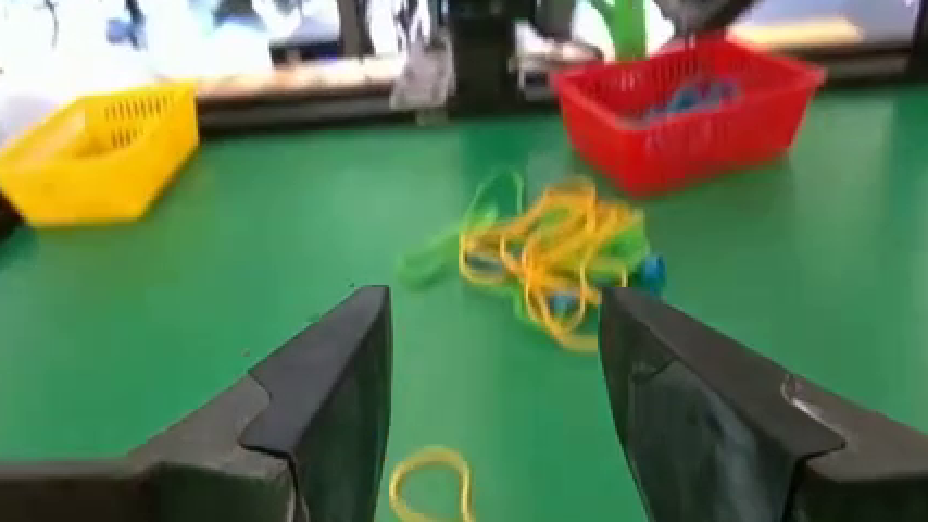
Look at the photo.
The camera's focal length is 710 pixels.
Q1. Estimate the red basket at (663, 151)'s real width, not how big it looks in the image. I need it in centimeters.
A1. About 16.5 cm.

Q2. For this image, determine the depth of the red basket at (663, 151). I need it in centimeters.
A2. About 45.0 cm.

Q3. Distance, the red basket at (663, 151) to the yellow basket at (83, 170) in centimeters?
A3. About 39.6 cm.

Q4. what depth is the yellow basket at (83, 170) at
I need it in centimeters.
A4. About 49.4 cm.

